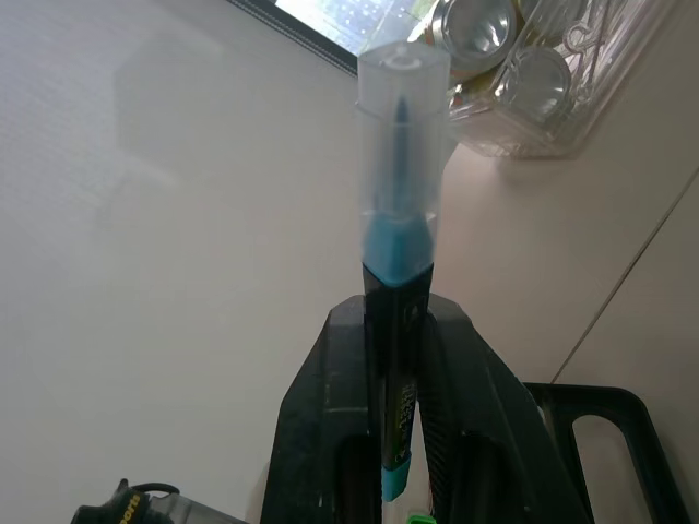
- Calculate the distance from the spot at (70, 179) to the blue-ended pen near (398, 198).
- 0.719 m
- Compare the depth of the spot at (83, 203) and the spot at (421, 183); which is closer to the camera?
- The spot at (421, 183)
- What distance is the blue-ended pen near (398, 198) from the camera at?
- 0.067 m
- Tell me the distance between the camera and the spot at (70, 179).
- 0.638 m
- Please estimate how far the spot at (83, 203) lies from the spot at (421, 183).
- 0.704 m
